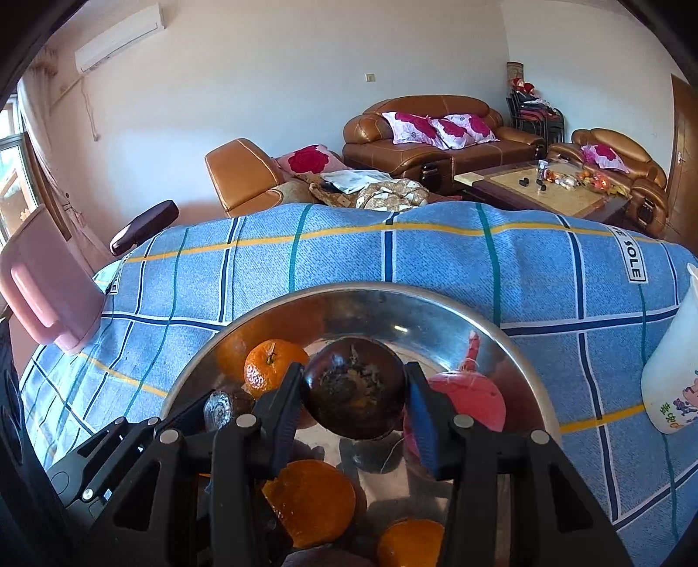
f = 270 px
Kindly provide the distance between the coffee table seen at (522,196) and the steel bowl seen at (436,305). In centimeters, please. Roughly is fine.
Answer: My estimate is 123 cm.
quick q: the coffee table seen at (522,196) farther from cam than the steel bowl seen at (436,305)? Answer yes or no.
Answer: Yes
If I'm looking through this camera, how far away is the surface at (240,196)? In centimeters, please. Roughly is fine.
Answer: It's 99 cm away.
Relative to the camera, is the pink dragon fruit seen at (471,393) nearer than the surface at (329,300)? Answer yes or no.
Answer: Yes
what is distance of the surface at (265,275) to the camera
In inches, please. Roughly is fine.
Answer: Estimated at 9 in.
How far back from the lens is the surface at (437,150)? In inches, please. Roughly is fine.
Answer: Maybe 68 in.
